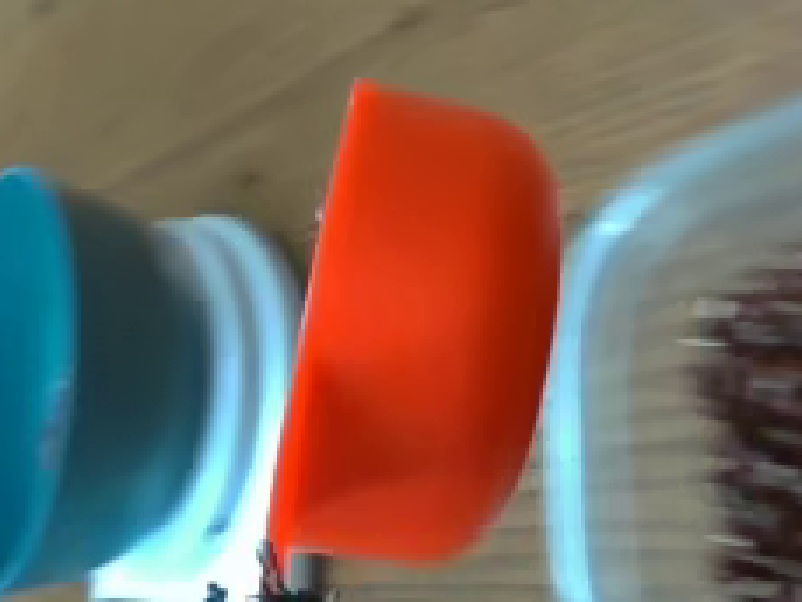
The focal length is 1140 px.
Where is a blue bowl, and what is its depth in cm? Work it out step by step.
Position in the image: (99, 421)
Edge pixels: (66, 190), (66, 579)
Size in the image = 579 - 190 = 389 px
Actual size ≈ 14.0 cm
Distance from the camera = focal length * actual size / size in the image = 1140 * 14.0 / 389 = 41.0 cm
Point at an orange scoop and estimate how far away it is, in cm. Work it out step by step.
Position in the image: (425, 334)
Edge pixels: (387, 557), (465, 106)
Size in the image = sqrt((465 - 387)^2 + (557 - 106)^2) = 458 px
Actual size ≈ 5.6 cm
Distance from the camera = focal length * actual size / size in the image = 1140 * 5.6 / 458 = 13.9 cm
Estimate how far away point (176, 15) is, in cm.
59.5
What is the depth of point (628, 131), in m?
0.32
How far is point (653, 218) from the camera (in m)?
0.22
